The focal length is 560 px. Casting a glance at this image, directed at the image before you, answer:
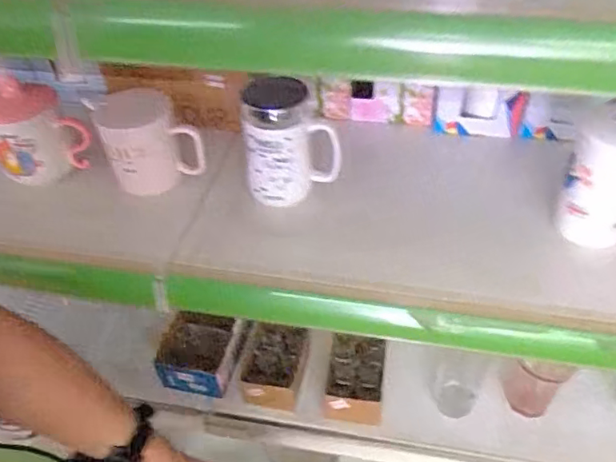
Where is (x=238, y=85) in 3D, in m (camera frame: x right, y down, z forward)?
(-0.091, -0.189, 0.725)

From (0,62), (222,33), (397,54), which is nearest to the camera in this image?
(397,54)

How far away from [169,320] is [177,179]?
26.5 cm

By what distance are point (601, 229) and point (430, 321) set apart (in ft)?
0.651

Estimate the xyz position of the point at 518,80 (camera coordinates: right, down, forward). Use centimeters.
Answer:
(12.5, -9.0, 33.2)

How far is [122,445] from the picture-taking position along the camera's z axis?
1.795 ft

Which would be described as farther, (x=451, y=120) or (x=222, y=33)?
(x=451, y=120)

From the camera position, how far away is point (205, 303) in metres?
0.581

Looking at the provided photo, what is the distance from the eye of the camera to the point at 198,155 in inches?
26.28

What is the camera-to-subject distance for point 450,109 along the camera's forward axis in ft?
2.319

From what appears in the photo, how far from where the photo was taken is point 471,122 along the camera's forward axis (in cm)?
72.7

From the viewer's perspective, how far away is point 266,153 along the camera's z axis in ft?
1.954

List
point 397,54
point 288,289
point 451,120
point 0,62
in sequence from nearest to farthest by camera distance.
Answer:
point 397,54 < point 288,289 < point 451,120 < point 0,62

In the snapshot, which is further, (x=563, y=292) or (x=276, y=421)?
(x=276, y=421)

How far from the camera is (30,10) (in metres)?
0.383

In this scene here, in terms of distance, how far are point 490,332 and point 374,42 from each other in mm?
305

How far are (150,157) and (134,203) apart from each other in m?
0.075

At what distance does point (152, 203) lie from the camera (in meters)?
0.678

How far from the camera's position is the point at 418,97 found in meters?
0.729

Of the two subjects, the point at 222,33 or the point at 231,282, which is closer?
the point at 222,33

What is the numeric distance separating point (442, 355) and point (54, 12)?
1.968ft

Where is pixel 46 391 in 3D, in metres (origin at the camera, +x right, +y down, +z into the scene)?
(-0.232, 0.142, 0.493)

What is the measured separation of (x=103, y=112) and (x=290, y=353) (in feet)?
1.319
